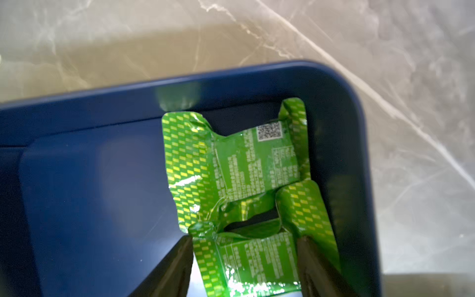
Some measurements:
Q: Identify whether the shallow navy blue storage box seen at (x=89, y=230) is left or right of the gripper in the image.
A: left
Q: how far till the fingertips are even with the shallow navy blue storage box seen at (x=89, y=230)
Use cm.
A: 1.0 cm
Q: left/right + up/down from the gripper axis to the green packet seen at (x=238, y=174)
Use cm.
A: left: 0.2 cm / up: 3.7 cm
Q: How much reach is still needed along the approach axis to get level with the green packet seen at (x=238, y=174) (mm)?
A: 11 mm
